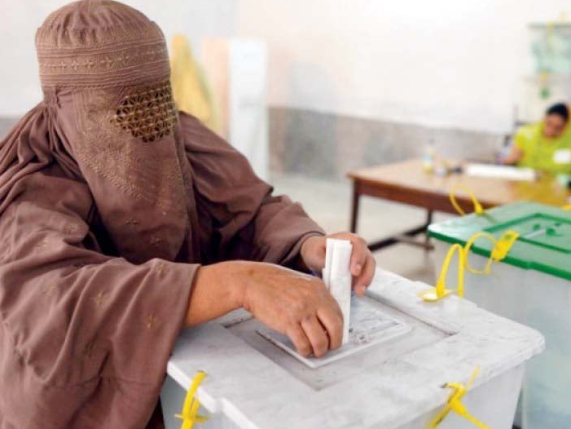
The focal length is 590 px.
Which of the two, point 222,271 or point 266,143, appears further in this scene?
point 266,143

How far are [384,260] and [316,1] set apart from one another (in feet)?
10.1

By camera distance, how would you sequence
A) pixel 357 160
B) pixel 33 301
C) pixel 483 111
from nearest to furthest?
1. pixel 33 301
2. pixel 483 111
3. pixel 357 160

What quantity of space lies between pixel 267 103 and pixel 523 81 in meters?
2.75

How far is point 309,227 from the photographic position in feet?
3.65

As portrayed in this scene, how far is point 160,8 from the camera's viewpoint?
204 inches

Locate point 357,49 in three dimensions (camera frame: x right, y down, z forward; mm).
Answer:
(667, -1519, 5442)

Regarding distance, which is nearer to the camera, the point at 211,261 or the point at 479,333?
the point at 479,333

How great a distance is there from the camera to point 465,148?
4875 mm

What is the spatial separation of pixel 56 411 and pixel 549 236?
100 centimetres

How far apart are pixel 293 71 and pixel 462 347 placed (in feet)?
18.2

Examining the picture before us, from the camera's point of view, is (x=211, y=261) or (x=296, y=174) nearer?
(x=211, y=261)

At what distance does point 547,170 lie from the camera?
386 cm

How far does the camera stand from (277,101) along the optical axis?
20.7 ft

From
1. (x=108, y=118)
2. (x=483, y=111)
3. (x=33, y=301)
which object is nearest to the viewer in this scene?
(x=33, y=301)

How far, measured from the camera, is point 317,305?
0.76 metres

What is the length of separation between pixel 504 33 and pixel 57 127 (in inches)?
168

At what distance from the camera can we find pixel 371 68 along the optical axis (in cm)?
536

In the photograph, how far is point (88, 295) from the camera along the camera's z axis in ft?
2.52

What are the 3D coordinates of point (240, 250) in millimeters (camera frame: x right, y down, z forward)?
(-91, 74, 1203)

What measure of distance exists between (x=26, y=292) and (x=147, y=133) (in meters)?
0.32

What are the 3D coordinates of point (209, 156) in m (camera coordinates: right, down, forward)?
(-0.15, -0.12, 1.18)

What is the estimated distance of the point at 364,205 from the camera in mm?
5105
